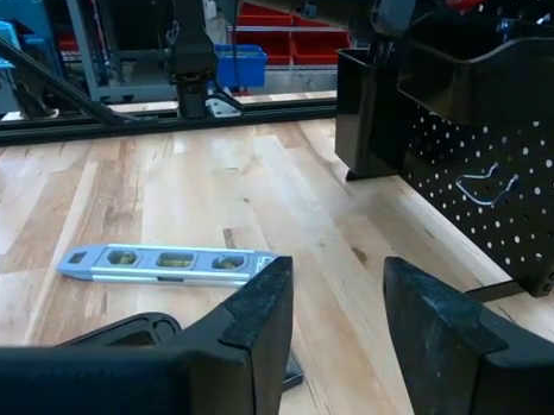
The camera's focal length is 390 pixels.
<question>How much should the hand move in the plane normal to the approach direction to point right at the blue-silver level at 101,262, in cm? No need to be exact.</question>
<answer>Left by 21 centimetres, then down by 13 centimetres.</answer>
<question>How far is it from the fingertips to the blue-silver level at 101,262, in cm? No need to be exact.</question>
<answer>34 centimetres.</answer>
